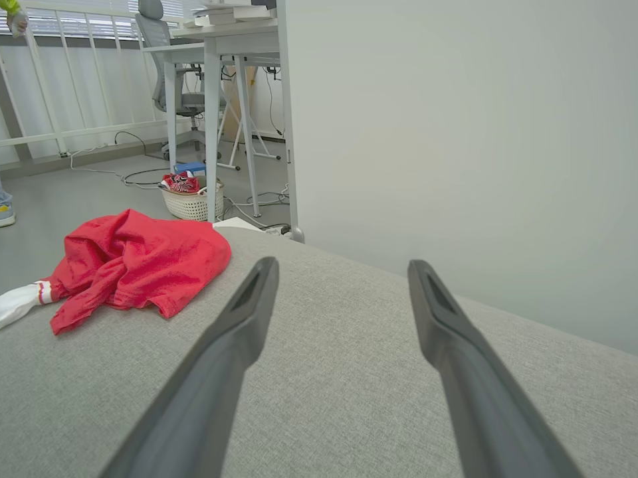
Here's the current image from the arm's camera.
Say the depth of pixel (597, 429). Roughly is fine. Reply in plain English.

Roughly 25 cm from the viewpoint.

Say the depth of pixel (273, 133). Roughly is fine. Reply in plain English.

Roughly 316 cm from the viewpoint.

Say the depth of pixel (444, 103). Roughly is fine. Reply in plain English.

Roughly 55 cm from the viewpoint.

